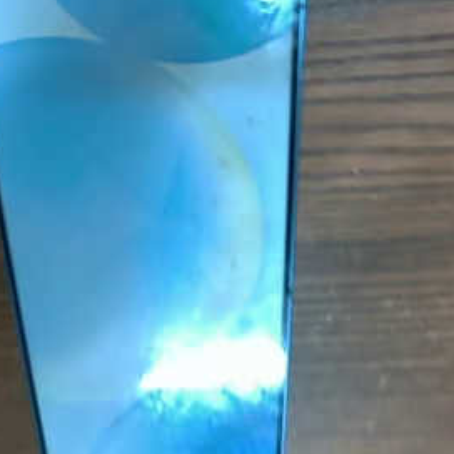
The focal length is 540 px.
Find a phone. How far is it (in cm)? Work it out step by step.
Position in the image: (137, 224)
Opposite edges: (2, 239), (292, 239)
Apparent span = 292 - 2 = 290 px
True span ≈ 7.5 cm
Distance = focal length × true span / apparent span = 540 × 7.5 / 290 = 14.0 cm
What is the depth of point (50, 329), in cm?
15.1
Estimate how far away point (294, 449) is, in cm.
17.7
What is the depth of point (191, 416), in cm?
16.1
